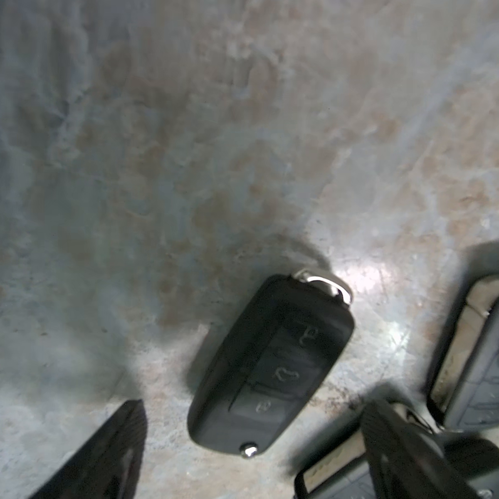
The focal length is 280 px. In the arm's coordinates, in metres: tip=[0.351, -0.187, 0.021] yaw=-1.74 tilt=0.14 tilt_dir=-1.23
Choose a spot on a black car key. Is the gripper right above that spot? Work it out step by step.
Black car key: pixel (270, 366)
Spot straight below the gripper: (253, 411)
Gap right in the picture ~ 0.006 m
Gap up in the picture ~ 0.021 m
Picture right, in the arm's axes = (cos(yaw), sin(yaw)) = (cos(-1.74), sin(-1.74)) = (-0.168, -0.986)
Picture up, in the arm's axes = (-sin(yaw), cos(yaw)) = (0.986, -0.168)
Move = gap right * picture right + gap up * picture up = 0.006 * (-0.168, -0.986) + 0.021 * (0.986, -0.168) = (0.020, -0.009) m
Target = tip + move = (0.351, -0.187) + (0.020, -0.009) = (0.371, -0.196) m
Distance to move = sqrt(0.020**2 + (-0.009)**2) = 0.022 m
Lined up (within 0.02 m)? 0.022 >= 0.02, so no
